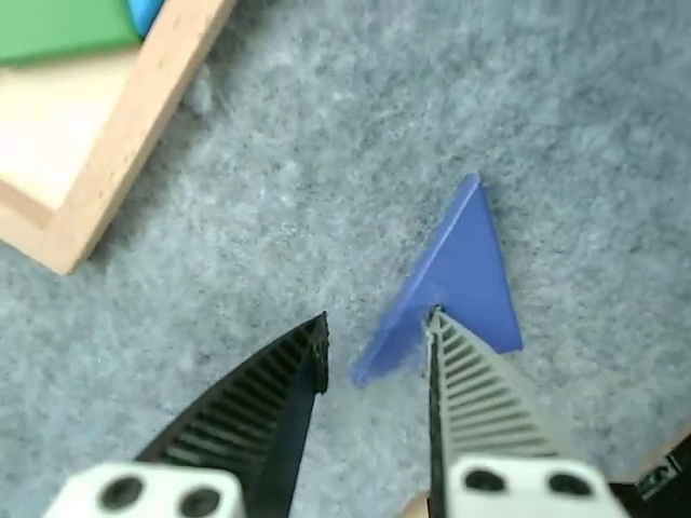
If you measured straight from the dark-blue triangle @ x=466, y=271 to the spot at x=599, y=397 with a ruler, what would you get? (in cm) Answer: 5.7
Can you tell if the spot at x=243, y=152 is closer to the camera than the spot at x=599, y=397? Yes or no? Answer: Yes
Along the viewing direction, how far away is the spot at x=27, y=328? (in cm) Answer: 13.7
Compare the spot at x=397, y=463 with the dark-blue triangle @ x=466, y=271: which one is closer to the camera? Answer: dark-blue triangle @ x=466, y=271
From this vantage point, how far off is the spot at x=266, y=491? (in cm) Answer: 8.1
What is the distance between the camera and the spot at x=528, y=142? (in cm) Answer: 10.9
